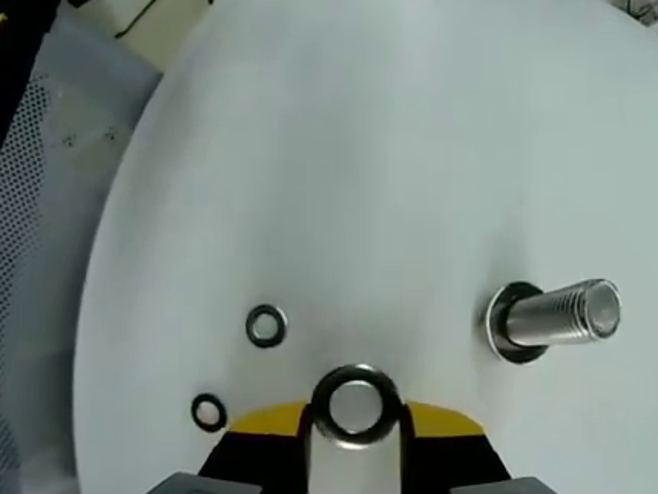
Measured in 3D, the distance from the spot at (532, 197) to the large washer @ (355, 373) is 13 centimetres.
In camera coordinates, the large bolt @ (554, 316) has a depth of 8 centimetres.
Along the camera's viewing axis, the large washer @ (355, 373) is 13 centimetres out.
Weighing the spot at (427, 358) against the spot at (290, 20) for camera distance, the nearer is the spot at (427, 358).
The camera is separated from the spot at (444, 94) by 17 centimetres.
